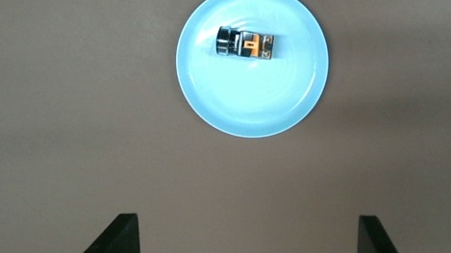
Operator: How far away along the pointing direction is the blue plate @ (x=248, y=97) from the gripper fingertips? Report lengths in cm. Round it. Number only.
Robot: 32
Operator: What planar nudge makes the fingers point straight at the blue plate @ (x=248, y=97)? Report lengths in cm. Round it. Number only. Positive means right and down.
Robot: -2, -3
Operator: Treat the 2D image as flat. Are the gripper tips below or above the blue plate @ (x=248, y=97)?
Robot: below
